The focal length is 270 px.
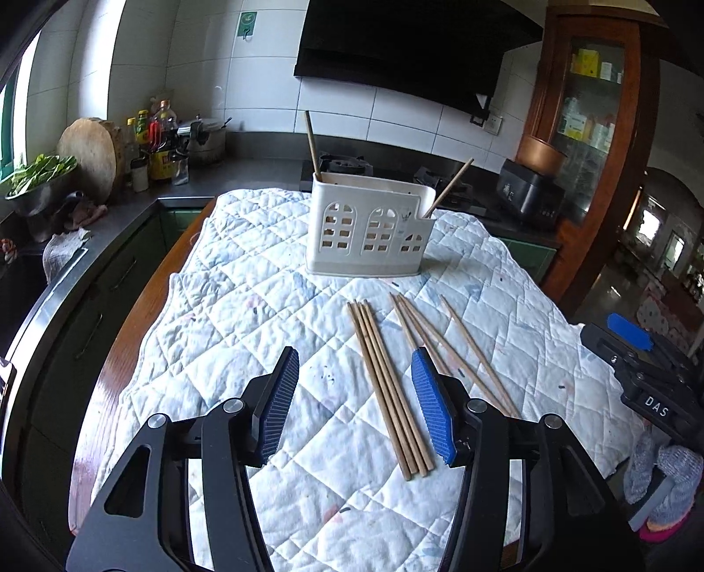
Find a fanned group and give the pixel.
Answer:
[429, 343]

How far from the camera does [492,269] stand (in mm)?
543

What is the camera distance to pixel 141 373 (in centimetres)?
22.2

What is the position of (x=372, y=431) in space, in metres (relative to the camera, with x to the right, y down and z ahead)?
(0.016, 0.142, 0.234)

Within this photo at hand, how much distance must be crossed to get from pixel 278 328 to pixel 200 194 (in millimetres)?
587

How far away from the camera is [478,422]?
6.5 cm

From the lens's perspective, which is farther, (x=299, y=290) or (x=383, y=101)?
(x=383, y=101)

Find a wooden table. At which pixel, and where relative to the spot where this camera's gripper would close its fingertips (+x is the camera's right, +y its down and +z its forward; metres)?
(176, 260), offset (-0.309, -0.077, 0.265)

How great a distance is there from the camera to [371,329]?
13.31 inches

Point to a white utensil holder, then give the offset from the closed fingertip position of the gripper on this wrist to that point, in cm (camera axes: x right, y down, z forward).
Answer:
(370,231), offset (2.2, -11.0, 25.4)

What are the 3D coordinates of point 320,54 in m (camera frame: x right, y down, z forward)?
(-0.140, -0.915, 0.787)

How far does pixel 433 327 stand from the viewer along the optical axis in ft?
1.18

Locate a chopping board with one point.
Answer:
[90, 154]

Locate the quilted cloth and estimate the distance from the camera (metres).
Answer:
[247, 308], 0.333 metres

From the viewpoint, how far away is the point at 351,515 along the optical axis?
0.535ft

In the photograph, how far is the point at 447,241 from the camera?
60.1 centimetres

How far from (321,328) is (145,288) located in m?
0.29

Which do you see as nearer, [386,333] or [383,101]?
[386,333]

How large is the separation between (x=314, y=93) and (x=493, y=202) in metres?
0.95

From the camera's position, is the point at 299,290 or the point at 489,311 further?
the point at 489,311

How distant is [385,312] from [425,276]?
13.7 centimetres

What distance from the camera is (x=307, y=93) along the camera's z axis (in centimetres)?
94.0
